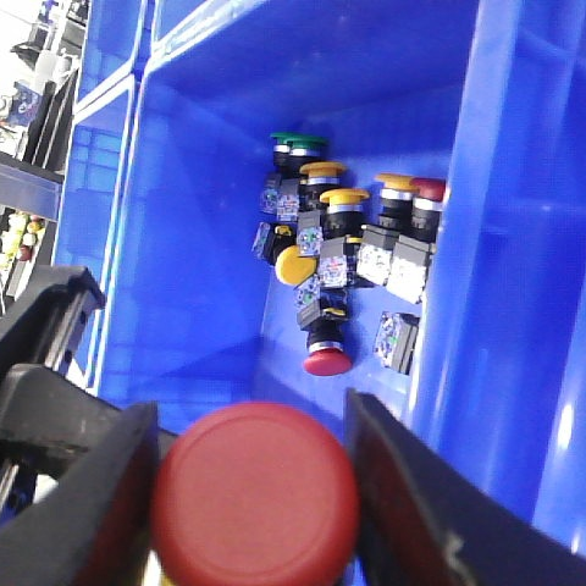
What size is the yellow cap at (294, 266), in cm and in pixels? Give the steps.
Physical size ≈ 3.2 cm
Edges: (281, 253), (306, 278)
Apparent size = √((306 - 281)² + (278 - 253)²) = 35 px
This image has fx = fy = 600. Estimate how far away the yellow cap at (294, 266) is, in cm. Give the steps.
Distance from the camera = focal length × physical size / apparent size = 600 × 3.2 / 35 = 54.9 cm
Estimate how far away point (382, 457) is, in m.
0.09
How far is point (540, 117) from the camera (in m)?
0.17
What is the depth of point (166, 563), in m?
0.09
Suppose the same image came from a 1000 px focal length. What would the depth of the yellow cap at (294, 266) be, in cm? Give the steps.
Distance from the camera = focal length × physical size / apparent size = 1000 × 3.2 / 35 = 91.4 cm
